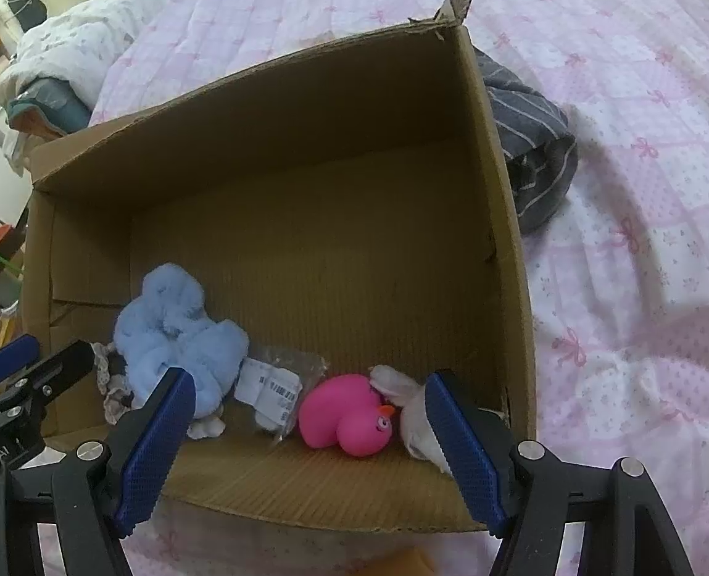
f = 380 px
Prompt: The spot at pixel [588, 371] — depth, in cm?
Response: 18.7 centimetres.

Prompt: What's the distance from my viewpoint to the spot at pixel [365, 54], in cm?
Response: 13.1 centimetres.

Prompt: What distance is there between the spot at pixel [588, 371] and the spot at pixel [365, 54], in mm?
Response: 200 millimetres.

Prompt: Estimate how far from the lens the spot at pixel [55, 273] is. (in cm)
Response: 20.5 centimetres.

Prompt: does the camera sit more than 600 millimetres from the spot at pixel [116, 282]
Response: No.

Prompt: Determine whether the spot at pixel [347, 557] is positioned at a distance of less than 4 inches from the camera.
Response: No.

